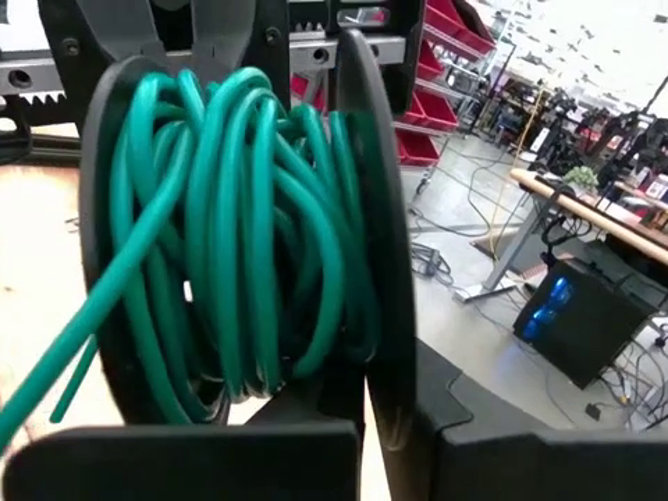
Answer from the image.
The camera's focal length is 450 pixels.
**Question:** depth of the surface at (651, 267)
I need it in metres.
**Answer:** The camera is 2.132 m from the surface at (651, 267).

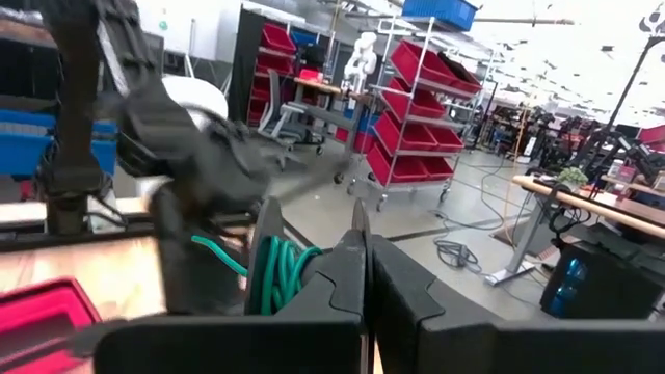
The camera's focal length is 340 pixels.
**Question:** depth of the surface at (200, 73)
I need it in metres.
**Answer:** The camera is 4.305 m from the surface at (200, 73).

